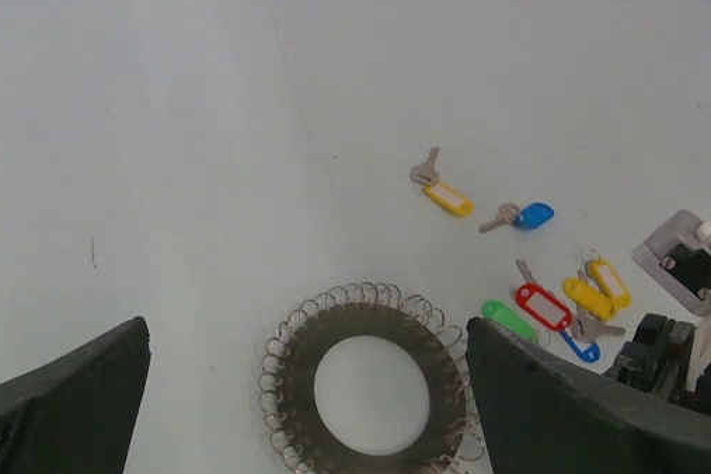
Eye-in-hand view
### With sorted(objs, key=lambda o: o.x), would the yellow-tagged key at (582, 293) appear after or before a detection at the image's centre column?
After

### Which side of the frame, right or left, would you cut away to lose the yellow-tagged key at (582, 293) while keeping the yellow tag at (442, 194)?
Right

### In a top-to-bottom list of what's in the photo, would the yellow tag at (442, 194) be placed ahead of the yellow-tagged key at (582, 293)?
Yes

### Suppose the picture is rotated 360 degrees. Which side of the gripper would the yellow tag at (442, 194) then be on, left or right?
Right

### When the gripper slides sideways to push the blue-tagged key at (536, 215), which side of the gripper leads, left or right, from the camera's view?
Right

